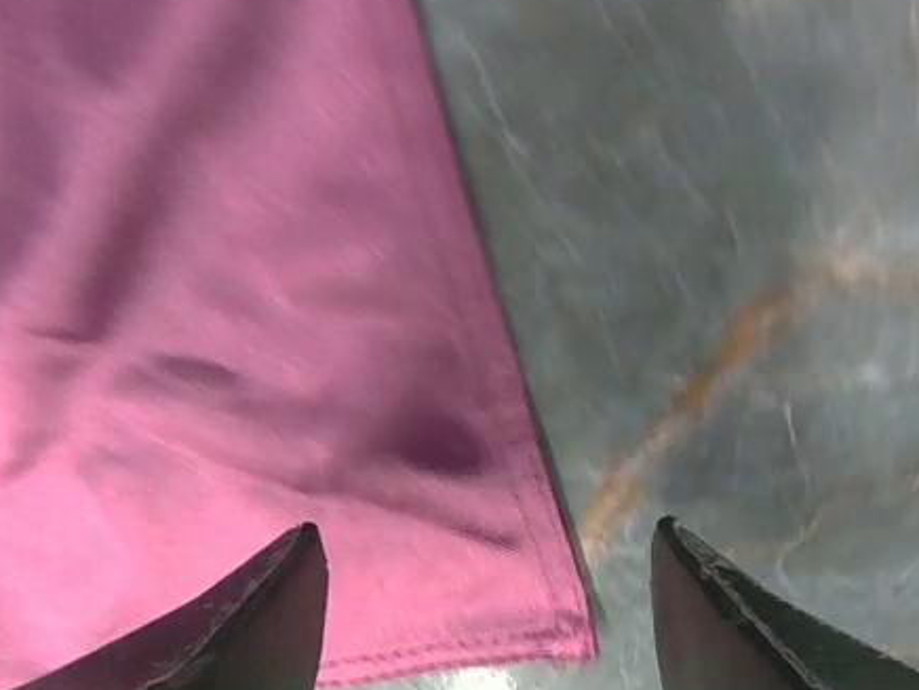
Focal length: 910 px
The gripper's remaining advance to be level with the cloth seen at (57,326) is 0.03 m.
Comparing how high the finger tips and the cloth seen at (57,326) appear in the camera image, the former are lower.
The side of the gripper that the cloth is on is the left.
